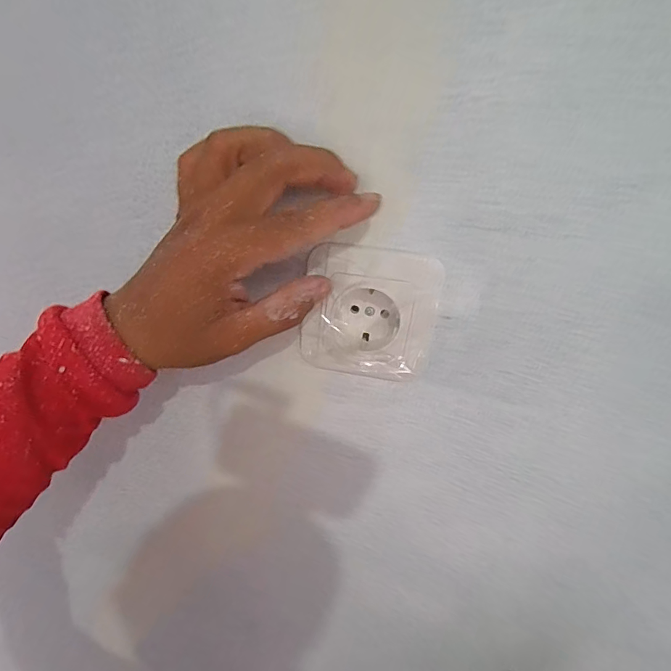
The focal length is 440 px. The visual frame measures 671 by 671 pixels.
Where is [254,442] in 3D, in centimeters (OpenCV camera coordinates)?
(-6.5, 8.6, 33.0)

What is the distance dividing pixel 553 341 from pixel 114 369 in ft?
0.79

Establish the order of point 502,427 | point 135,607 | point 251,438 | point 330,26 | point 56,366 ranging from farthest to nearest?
point 135,607, point 251,438, point 502,427, point 330,26, point 56,366

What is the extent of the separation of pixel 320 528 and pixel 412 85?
307mm

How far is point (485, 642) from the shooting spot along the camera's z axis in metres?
0.36

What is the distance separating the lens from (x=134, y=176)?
275 mm

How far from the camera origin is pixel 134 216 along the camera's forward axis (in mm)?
281

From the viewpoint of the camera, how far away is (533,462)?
29.0 cm

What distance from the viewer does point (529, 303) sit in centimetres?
25.9

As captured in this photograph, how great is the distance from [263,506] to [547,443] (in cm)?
22.0

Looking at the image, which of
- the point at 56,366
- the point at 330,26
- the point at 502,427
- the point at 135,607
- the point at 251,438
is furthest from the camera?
the point at 135,607

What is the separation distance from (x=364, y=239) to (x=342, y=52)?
89mm

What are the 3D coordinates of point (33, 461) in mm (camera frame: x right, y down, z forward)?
(-172, 72, 225)

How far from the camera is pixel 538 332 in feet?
0.86

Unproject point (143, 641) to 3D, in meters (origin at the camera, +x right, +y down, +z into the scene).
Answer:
(-0.232, 0.370, 0.463)

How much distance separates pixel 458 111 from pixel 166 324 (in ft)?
0.58

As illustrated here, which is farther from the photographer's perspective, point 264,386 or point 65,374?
point 264,386

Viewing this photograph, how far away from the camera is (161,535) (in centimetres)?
38.8

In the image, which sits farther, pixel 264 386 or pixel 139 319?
pixel 264 386

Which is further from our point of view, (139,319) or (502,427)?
(502,427)

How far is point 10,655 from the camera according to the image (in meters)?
0.54

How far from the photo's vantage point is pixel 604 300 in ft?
0.82

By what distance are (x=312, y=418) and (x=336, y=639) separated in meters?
0.25
